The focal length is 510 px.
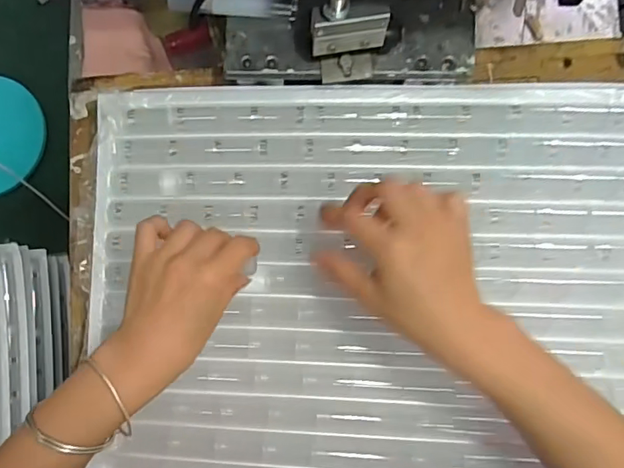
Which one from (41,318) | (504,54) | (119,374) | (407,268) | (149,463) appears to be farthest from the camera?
(41,318)

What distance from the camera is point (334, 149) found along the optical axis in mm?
437

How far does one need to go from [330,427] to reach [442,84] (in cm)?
29.6

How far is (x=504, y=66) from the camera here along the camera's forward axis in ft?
1.64

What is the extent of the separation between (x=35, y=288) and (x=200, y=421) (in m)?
0.34

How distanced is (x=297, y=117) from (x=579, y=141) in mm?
218

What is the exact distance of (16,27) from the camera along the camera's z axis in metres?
1.16

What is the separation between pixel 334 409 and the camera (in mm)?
392

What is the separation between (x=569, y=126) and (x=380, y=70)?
5.94 inches

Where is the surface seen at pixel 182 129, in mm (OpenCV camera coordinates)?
(-109, -86, 431)

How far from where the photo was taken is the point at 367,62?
0.45 m

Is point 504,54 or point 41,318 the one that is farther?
point 41,318

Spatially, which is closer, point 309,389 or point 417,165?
point 309,389

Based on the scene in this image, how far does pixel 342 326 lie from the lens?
40.7cm

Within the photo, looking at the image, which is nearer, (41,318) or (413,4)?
(413,4)

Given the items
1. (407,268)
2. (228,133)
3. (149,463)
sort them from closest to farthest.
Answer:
1. (407,268)
2. (149,463)
3. (228,133)

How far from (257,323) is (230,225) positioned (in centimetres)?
8.3

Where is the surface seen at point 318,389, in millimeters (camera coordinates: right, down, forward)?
(4, 122, 394)

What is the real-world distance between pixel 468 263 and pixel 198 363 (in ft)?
0.69

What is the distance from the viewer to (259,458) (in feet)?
1.25

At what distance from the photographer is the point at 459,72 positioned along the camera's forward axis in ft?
1.49

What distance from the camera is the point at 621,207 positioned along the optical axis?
1.437 ft

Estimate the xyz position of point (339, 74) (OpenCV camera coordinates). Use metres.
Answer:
(0.018, -0.126, 0.443)
